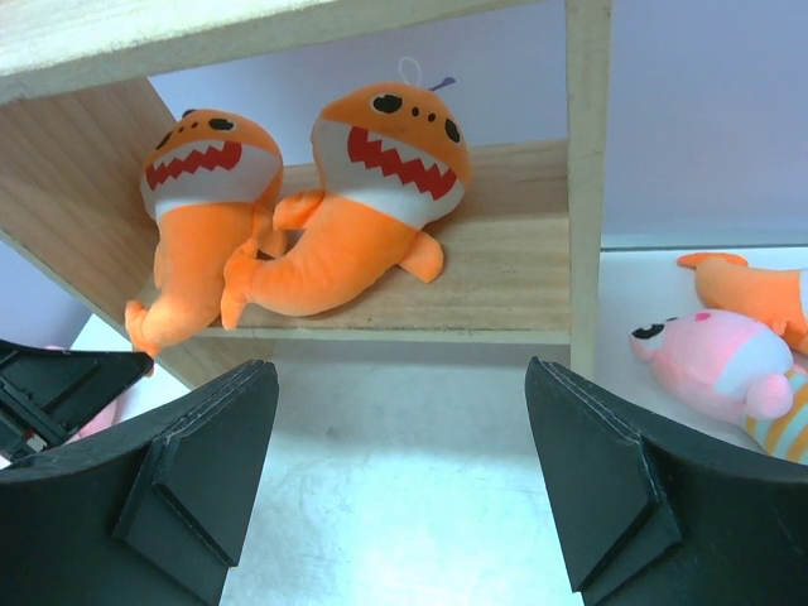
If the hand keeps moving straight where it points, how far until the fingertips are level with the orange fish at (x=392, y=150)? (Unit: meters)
Roughly 0.216 meters.

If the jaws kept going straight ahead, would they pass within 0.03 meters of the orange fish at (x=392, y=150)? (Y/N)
N

